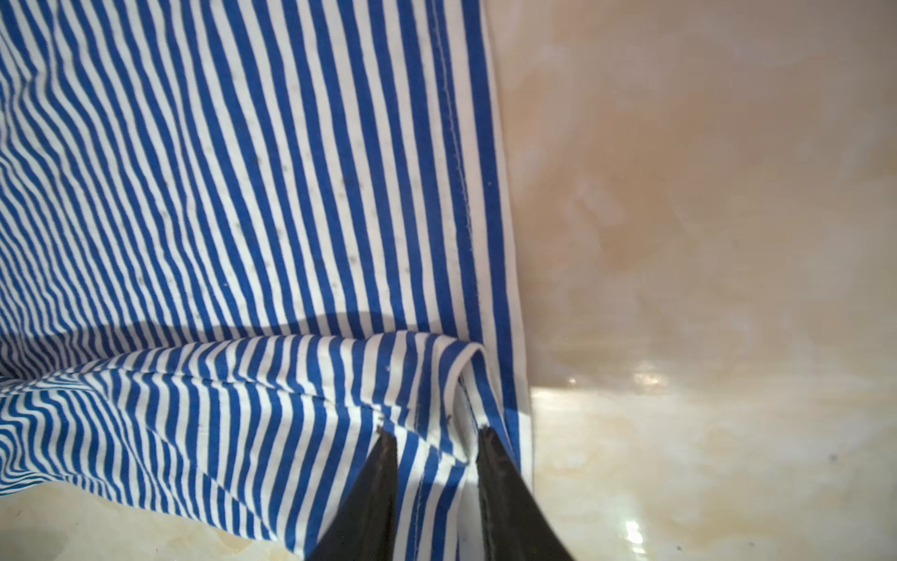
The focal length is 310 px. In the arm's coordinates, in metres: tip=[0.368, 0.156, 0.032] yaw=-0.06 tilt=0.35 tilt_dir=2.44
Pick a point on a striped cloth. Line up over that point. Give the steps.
Striped cloth: at (259, 277)
Where the gripper would land: (447, 434)
Gap right in the image ≈ -0.079 m
Gap up in the image ≈ 0.039 m
Image right, in the arm's axes = (cos(yaw), sin(yaw)) = (cos(-0.06), sin(-0.06)) = (0.998, -0.060)
Image up, in the arm's axes = (-sin(yaw), cos(yaw)) = (0.060, 0.998)
Move = gap right × image right + gap up × image up = -0.079 × (0.998, -0.060) + 0.039 × (0.060, 0.998) = (-0.077, 0.044) m
Target = tip + move = (0.368, 0.156) + (-0.077, 0.044) = (0.291, 0.200) m
Distance to move = √((-0.077)² + 0.044²) = 0.089 m
Lined up before the move (within 0.02 m)? 0.089 ≥ 0.02, so no
